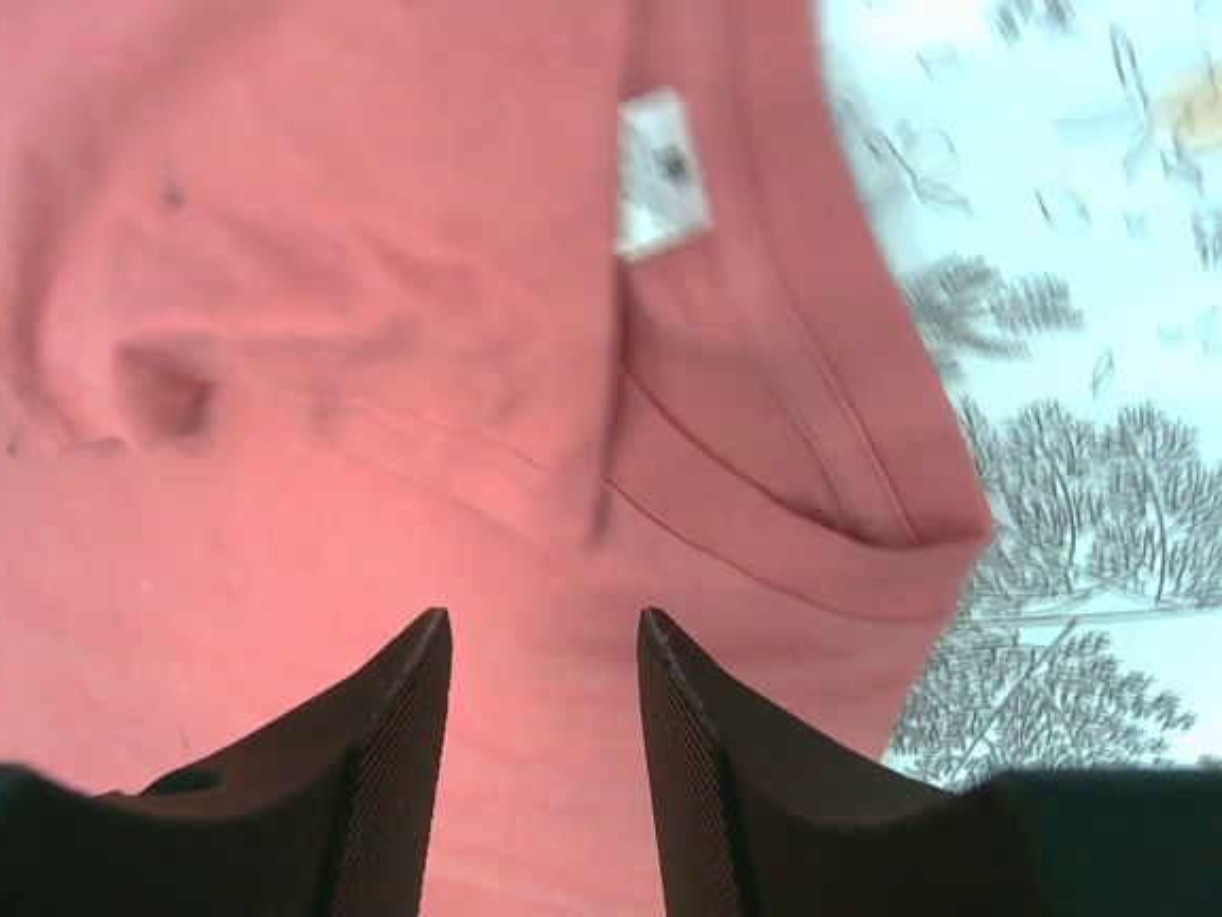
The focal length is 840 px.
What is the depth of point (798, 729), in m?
0.092
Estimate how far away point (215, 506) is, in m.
0.250
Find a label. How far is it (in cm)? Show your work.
Position in the image: (665, 211)
Endpoints: (662, 90), (662, 249)
Apparent span = 249 - 90 = 159 px
Physical span ≈ 2.9 cm
Distance from the camera = focal length * physical span / apparent span = 840 * 2.9 / 159 = 15.3 cm
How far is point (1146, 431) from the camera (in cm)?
15.6
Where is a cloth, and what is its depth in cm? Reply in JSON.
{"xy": [306, 319], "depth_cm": 19.2}
